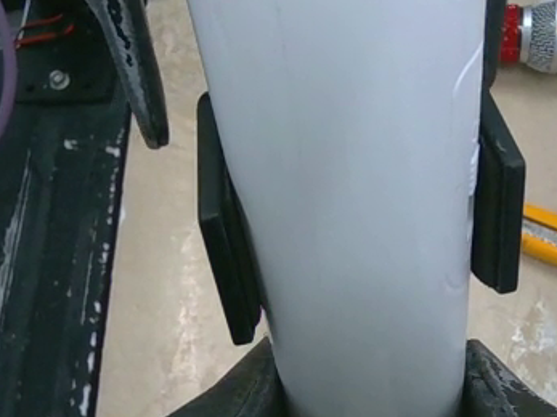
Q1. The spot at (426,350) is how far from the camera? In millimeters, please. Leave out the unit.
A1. 101

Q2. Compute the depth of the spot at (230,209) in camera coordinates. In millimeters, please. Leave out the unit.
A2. 95

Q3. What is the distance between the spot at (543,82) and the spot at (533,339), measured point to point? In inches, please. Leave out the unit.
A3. 7.2

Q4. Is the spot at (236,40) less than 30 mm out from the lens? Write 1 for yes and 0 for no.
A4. 0

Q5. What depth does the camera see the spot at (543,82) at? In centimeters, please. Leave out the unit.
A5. 46.7

